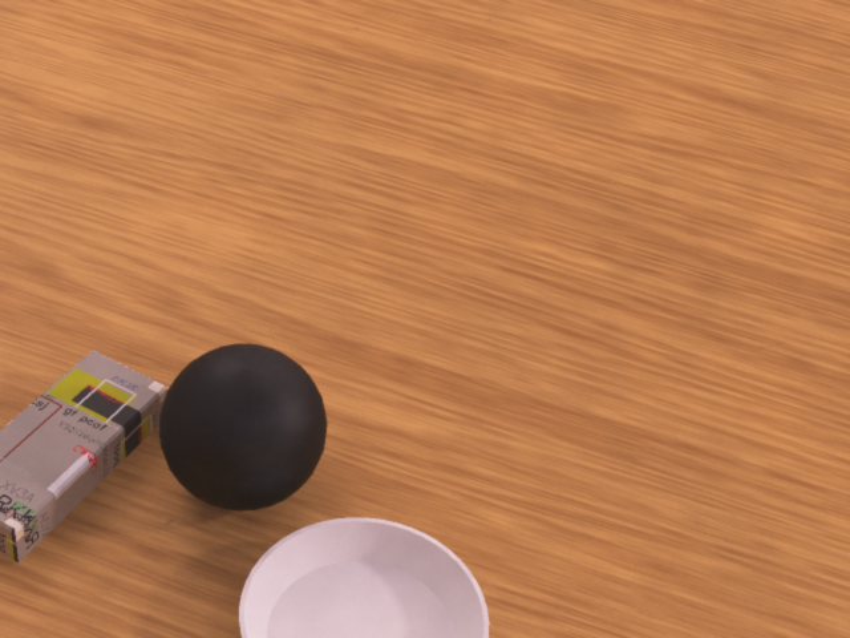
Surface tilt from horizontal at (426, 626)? 0 degrees
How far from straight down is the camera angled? 49 degrees
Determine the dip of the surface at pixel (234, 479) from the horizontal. 81 degrees
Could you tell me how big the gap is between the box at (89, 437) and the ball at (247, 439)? 0.4 in
